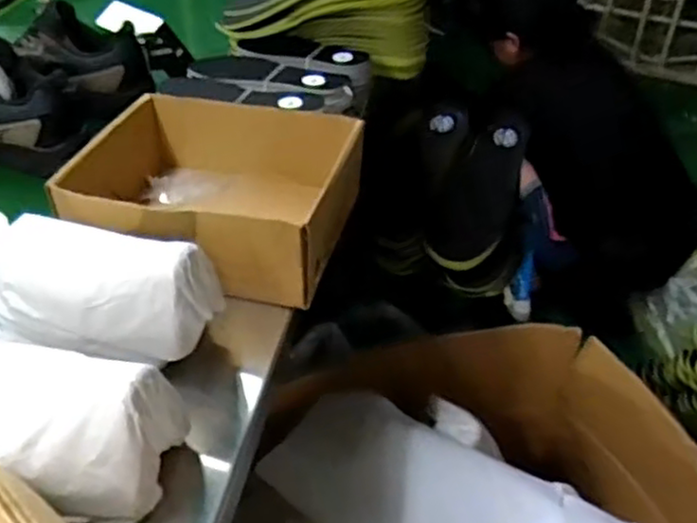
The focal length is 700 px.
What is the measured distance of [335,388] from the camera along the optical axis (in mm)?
1037

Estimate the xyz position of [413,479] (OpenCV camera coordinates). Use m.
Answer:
(0.071, 0.239, 0.777)

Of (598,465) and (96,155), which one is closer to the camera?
(96,155)

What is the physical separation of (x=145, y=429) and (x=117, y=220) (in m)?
0.24

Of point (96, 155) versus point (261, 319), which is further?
point (96, 155)

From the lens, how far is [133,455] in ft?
1.54

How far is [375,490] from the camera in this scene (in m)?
0.77

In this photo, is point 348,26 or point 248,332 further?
point 348,26

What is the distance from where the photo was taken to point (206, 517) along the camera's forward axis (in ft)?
1.67

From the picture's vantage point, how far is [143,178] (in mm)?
818

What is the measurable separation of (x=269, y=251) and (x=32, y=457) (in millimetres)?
252

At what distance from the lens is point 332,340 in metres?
1.04

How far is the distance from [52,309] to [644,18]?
206.6 cm

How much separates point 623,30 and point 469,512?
1959mm

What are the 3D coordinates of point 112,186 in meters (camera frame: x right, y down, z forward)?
(-0.261, -0.083, 0.764)

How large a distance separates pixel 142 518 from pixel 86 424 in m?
0.08

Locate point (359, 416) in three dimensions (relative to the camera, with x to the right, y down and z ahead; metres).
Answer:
(0.012, 0.184, 0.840)

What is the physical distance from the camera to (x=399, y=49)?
1025mm

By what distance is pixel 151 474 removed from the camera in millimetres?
486

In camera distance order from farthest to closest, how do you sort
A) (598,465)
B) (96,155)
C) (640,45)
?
1. (640,45)
2. (598,465)
3. (96,155)

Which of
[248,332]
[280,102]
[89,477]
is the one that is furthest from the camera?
[280,102]

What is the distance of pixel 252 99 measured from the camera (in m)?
0.83

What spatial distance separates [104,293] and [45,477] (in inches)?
5.78
